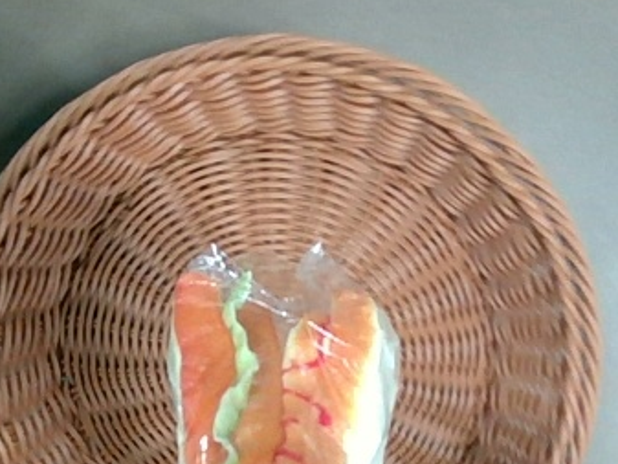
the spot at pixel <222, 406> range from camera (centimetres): 14
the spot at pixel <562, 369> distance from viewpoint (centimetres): 32
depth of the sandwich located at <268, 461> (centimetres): 13
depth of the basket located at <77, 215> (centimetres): 34
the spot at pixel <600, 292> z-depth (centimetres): 37
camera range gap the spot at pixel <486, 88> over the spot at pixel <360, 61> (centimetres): 6
